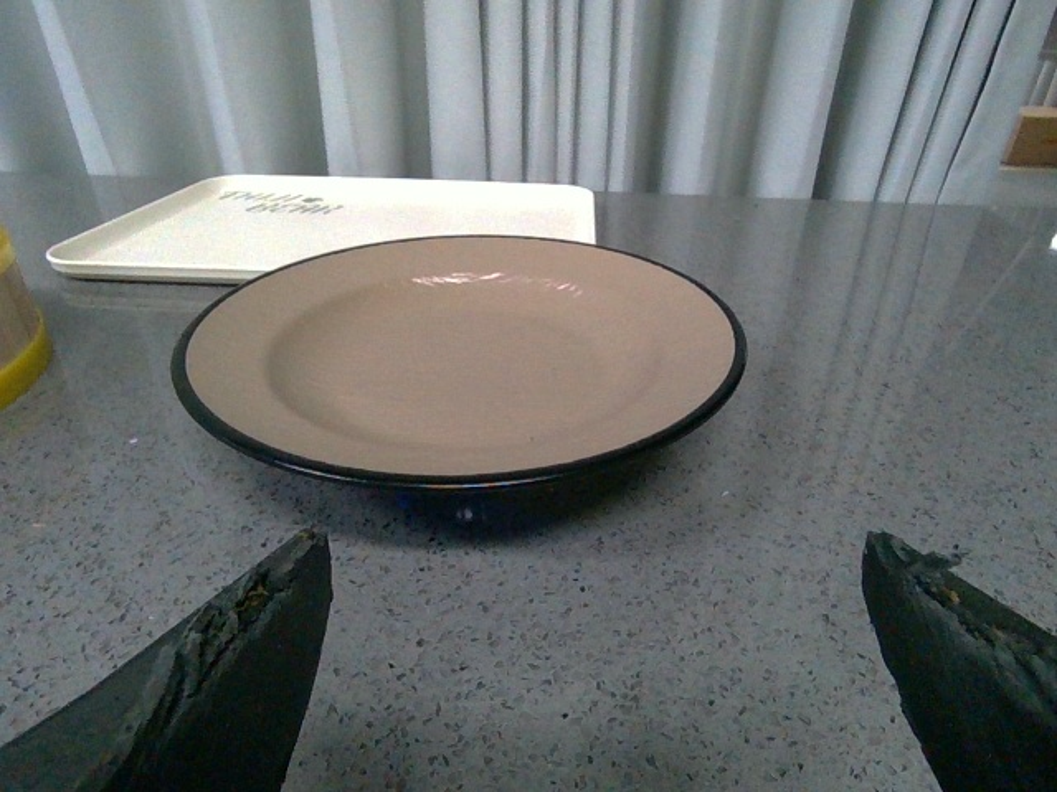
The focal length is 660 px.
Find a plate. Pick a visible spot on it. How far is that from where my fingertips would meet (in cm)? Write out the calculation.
Where the fingertips would meet: at (580, 551), depth ≈ 10.0 cm
Plate: at (435, 362), depth ≈ 30.7 cm
Forward = object depth - fingertip depth = 30.7 - 10.0 = 20.7 cm
Right of the fingertips ≈ -5.2 cm
Down from the fingertips ≈ -4.2 cm
Straight-line distance = √(forward² + right² + down²) = √(20.7² + (-5.2)² + (-4.2)²) = 21.8 cm
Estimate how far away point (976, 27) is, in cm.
58.3
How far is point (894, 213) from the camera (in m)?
0.623
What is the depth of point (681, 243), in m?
0.537
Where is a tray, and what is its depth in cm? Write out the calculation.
Location: (228, 230)
Opposite edges: (94, 229), (593, 229)
Apparent span = 593 - 94 = 499 px
Physical span ≈ 38.6 cm
Depth = focal length × physical span / apparent span = 660 × 38.6 / 499 = 51.1 cm
